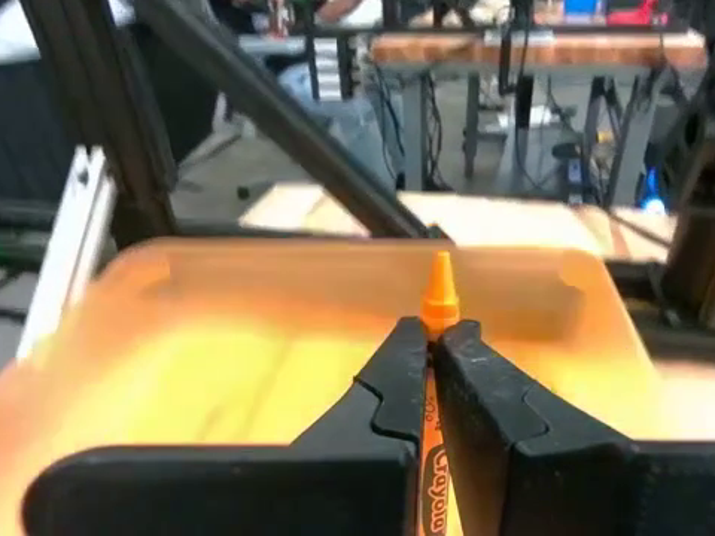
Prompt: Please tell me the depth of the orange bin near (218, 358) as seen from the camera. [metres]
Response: 0.288 m

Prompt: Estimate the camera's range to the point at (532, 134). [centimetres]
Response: 226.8 cm

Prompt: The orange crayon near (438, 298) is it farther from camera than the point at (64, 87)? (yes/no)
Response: No

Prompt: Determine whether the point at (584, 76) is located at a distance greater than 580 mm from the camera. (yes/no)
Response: Yes

